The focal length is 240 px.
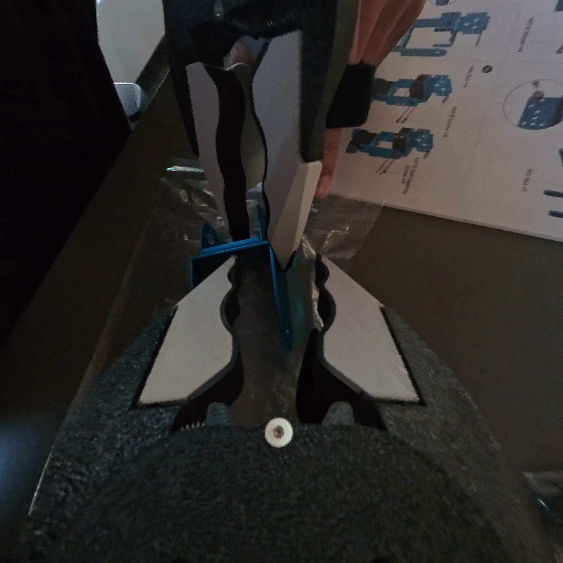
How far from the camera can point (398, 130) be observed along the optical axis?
159 millimetres

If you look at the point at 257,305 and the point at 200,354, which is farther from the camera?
the point at 257,305

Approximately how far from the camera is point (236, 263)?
123 mm

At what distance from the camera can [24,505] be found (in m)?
0.182

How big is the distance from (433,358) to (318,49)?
10.7 centimetres

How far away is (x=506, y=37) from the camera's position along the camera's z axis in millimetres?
149

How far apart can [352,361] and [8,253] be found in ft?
0.916

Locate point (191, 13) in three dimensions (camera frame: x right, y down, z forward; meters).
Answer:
(-0.038, -0.112, 0.099)

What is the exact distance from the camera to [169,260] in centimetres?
18.8

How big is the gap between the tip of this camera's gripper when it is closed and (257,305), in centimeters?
3.7

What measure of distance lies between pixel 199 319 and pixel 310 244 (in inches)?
3.87

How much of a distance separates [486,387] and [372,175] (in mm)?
140

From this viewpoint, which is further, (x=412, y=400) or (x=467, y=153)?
(x=467, y=153)

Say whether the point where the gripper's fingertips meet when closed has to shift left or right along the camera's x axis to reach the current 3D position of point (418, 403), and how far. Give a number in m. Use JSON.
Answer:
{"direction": "right", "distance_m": 0.036}

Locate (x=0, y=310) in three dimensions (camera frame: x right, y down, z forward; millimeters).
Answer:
(-242, 25, 204)

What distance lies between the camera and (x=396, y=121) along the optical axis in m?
0.160

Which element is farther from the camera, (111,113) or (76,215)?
(111,113)

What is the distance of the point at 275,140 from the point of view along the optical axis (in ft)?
0.335

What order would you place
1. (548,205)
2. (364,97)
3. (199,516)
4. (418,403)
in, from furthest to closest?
1. (548,205)
2. (364,97)
3. (418,403)
4. (199,516)

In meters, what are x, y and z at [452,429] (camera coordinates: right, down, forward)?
(0.040, 0.035, 0.056)

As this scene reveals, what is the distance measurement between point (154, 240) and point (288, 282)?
4.73 inches

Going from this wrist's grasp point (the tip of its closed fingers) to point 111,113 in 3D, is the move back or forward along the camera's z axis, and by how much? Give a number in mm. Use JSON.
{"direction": "forward", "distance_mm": 97}

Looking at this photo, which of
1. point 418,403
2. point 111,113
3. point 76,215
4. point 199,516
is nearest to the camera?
point 199,516

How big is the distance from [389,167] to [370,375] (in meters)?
0.144

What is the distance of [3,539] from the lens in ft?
0.597

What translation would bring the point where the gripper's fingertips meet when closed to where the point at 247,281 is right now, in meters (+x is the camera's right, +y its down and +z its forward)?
(-0.023, 0.015, 0.016)

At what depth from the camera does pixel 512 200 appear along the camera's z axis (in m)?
0.136
